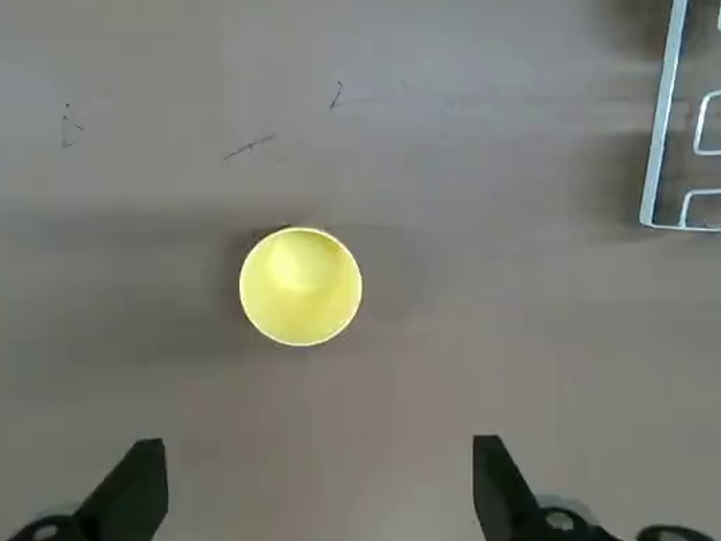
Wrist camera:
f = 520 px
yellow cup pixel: (300, 285)
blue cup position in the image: No blue cup in this image
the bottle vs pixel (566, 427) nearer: Bottle not found
